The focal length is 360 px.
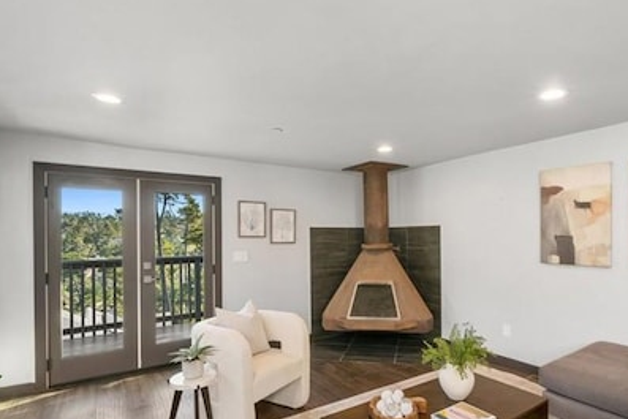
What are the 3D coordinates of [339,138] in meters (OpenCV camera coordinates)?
(0.28, -0.63, 3.48)

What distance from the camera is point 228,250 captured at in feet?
14.4

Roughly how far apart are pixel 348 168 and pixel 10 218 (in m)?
3.39

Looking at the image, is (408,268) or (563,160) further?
(408,268)

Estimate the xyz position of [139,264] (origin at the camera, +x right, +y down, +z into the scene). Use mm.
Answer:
(-1698, 604, 3948)

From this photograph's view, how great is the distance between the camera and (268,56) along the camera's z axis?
79.4 inches

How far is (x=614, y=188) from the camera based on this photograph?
2744mm

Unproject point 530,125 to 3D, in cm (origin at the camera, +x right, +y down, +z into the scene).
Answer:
(186, -70, 293)

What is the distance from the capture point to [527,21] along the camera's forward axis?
1551 mm

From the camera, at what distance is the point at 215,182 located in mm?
4400

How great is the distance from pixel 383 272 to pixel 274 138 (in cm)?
211

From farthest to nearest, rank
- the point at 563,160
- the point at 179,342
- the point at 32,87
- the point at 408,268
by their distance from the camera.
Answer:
the point at 408,268 → the point at 179,342 → the point at 563,160 → the point at 32,87

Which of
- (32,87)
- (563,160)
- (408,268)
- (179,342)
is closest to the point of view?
(32,87)

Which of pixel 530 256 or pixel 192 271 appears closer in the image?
pixel 530 256

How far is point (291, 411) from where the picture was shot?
8.93ft

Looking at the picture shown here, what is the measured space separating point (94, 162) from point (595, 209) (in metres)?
4.64

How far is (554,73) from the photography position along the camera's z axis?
2.00m

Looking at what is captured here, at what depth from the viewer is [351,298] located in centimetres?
443

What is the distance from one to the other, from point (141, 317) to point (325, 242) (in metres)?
2.32

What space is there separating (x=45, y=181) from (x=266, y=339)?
8.11ft

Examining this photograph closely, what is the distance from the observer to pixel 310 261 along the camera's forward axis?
16.2 feet

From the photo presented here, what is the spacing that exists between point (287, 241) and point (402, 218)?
164cm

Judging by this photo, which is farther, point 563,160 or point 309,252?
point 309,252
